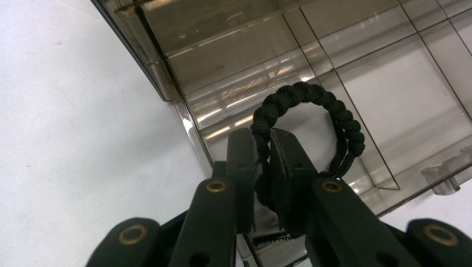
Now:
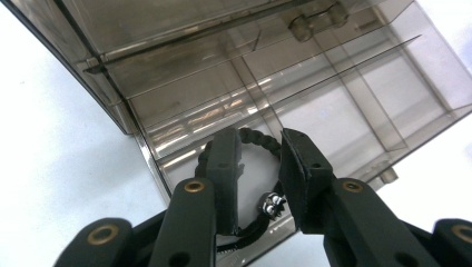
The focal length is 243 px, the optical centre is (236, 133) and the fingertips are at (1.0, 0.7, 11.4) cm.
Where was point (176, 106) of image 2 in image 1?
[219, 70]
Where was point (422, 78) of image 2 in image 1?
out of view
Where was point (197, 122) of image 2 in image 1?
[238, 93]
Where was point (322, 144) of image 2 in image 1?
[393, 118]
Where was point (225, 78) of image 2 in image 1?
[273, 38]
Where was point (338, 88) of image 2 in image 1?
[418, 50]
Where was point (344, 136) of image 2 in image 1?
[422, 110]
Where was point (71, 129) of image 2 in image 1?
[108, 94]
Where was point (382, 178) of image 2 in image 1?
out of view
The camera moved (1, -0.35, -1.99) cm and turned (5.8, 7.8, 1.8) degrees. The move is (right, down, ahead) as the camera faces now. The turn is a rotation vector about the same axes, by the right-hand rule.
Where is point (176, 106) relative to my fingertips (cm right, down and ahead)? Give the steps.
In image 1: (219, 70)
Lens distortion: small
Corrected for the turn = (219, 70) rotated by (-5.8, -7.8, -1.8) degrees = (184, 96)
Shift in y = 96 - 106 = -10 px
Pixels from centre = 96 - 133 = -37 px
Depth = (focal length * move down - pixels from centre * move ahead) / shift = (243 * (-0.35) - (-37) * (-1.99)) / (-10) = (-85.05 - 73.63) / (-10) = -158.68 / (-10) = 15.9 cm
Right of the camera = (x - centre x) * depth / focal length = (176 - 236) * 15.9 / 243 = -3.9 cm
Down from the camera = (y - centre y) * depth / focal length = (106 - 133) * 15.9 / 243 = -1.8 cm
From the fingertips = (right, down, depth) - fingertips = (-3.9, -1.8, 15.9) - (1.0, 0.7, 11.4) = (-4.9, -2.5, 4.5) cm
Would closing now pinch that exact spot? no
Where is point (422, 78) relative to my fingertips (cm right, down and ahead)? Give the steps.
In image 1: out of view, so can't triangulate
Estimated depth: about 20.3 cm
Right of the camera: about 15.8 cm
Down from the camera: about -4.7 cm
From the fingertips = (right, down, depth) - fingertips = (15.8, -4.7, 20.3) - (1.0, 0.7, 11.4) = (14.8, -5.4, 8.9) cm
Would closing now pinch that exact spot? no
